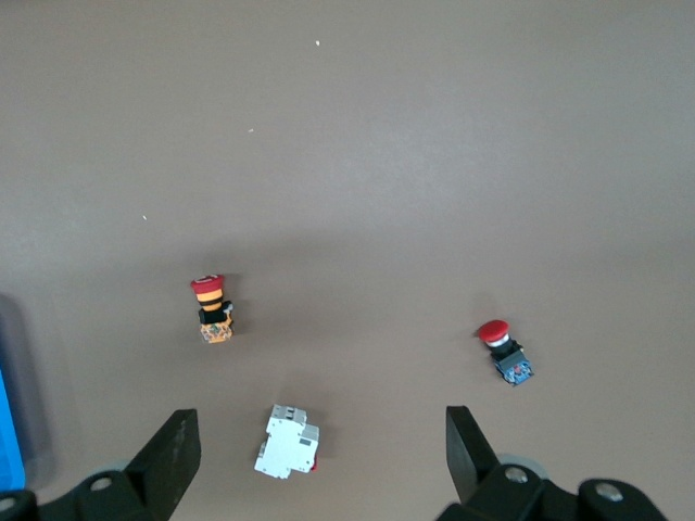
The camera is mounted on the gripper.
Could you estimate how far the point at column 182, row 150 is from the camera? 0.499 m
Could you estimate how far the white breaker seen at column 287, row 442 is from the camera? 0.516 m
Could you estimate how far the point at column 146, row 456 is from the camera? 0.116 m
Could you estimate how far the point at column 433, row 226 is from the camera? 0.521 m
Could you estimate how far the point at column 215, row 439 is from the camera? 0.548 m
